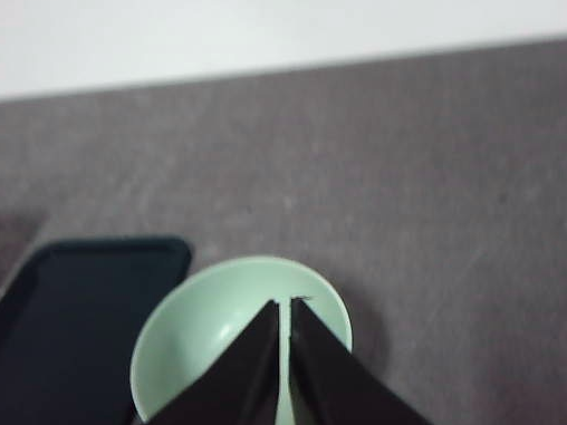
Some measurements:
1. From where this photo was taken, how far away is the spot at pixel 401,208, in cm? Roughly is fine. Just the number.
45
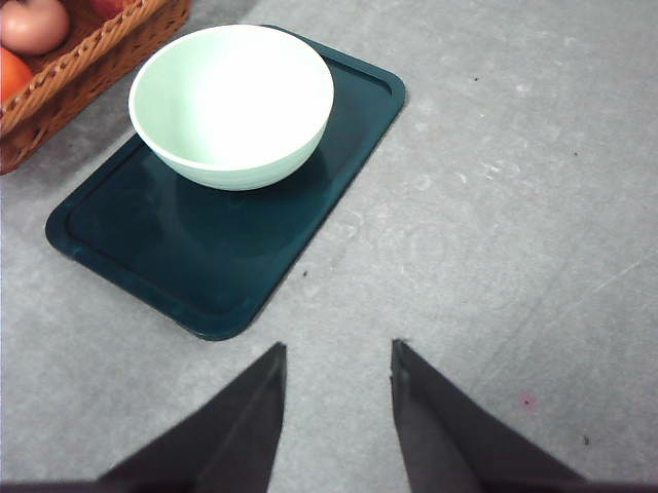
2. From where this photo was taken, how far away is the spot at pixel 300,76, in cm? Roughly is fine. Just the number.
34
